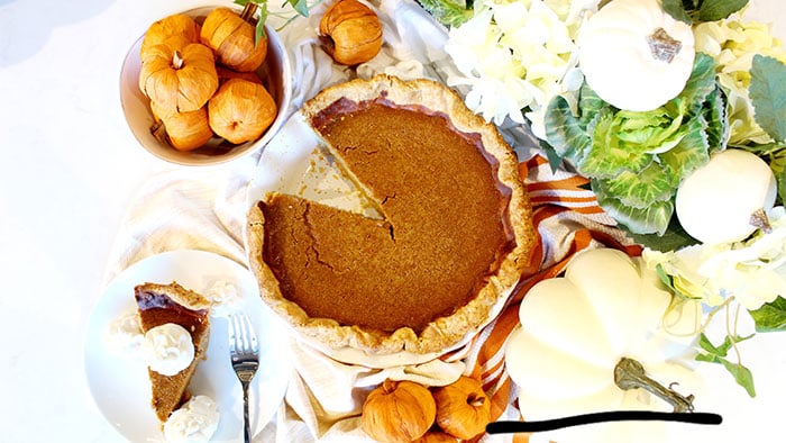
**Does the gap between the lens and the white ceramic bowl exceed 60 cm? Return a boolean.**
true

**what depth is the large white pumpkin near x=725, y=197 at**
83 cm

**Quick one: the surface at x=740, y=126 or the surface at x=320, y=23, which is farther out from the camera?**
the surface at x=320, y=23

